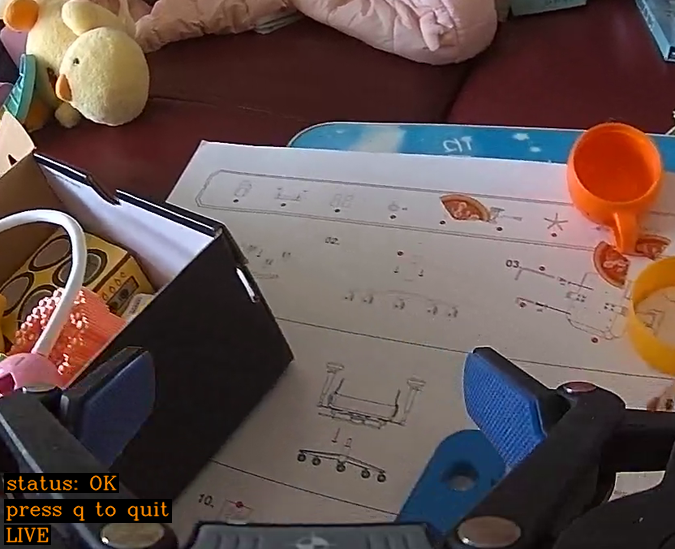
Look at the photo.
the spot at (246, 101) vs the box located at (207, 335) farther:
the spot at (246, 101)
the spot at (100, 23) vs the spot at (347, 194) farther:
the spot at (100, 23)
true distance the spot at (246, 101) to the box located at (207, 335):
0.403 metres
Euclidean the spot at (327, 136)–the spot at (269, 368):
0.258 metres
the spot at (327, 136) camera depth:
0.539 metres
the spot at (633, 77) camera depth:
0.577 metres
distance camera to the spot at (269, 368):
0.356 metres
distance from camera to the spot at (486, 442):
0.303 metres
